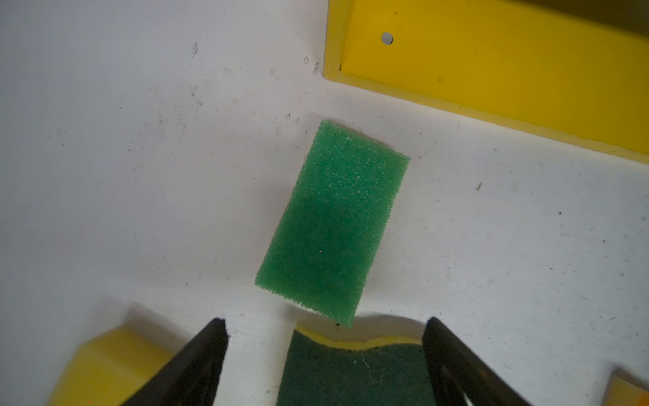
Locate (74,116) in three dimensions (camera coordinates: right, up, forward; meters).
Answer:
(-0.187, 0.057, 0.172)

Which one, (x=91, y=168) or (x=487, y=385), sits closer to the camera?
(x=487, y=385)

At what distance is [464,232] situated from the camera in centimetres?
17.4

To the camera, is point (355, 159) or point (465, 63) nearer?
point (355, 159)

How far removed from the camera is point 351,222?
0.15 meters

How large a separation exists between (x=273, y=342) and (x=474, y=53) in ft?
0.83

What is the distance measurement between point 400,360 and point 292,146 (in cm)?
15.2

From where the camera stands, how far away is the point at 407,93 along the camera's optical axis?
0.18m

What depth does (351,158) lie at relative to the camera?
0.16 meters

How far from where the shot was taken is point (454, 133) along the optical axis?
0.605ft

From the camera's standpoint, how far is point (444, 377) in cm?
8.1

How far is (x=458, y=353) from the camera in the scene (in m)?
0.07

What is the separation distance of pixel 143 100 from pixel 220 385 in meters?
0.20

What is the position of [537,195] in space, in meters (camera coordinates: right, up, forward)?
(0.169, 0.002, 0.181)

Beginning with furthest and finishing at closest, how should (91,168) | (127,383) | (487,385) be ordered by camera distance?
(91,168)
(127,383)
(487,385)

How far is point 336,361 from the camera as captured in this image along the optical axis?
13.6cm

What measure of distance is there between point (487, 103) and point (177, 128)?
0.24 meters
